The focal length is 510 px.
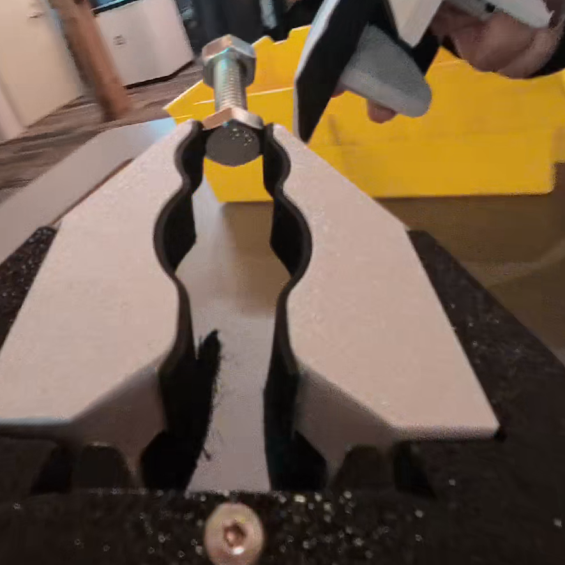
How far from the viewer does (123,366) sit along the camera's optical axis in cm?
7.2

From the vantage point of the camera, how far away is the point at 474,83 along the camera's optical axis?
0.309 meters

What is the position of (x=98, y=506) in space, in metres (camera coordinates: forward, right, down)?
(0.056, -0.019, 0.022)

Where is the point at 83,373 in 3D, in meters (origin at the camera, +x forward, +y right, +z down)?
(0.070, -0.027, 0.011)

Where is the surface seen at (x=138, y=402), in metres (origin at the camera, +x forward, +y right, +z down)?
(0.071, -0.020, 0.015)

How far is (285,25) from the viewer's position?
189.6cm

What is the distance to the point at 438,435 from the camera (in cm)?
7.0

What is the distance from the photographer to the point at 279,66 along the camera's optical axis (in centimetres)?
55.5

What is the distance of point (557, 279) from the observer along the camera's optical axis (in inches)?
11.42

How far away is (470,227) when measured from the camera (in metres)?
0.345

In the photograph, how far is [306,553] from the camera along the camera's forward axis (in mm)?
55

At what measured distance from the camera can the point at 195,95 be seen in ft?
1.429
